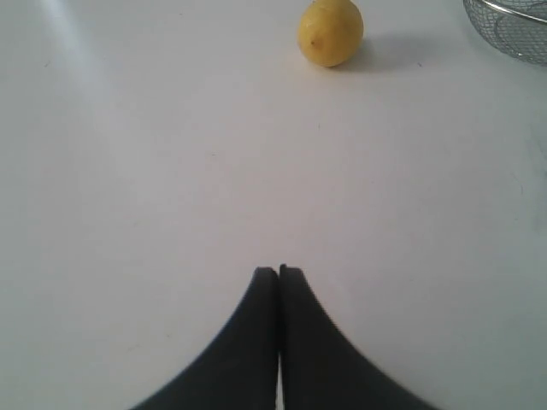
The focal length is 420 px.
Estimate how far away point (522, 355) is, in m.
0.210
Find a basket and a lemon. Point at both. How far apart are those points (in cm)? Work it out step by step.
Basket: pixel (511, 25), depth ≈ 35.2 cm
Lemon: pixel (331, 30), depth ≈ 34.8 cm
Offset across the image ≈ 15.0 cm
Depth offset = 35.2 − 34.8 = 0.4 cm
Straight-line distance = √(offset across the image² + depth offset²) = √(15.0² + 0.4²) = 15.0 cm
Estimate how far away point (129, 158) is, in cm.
33.0
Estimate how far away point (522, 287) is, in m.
0.234
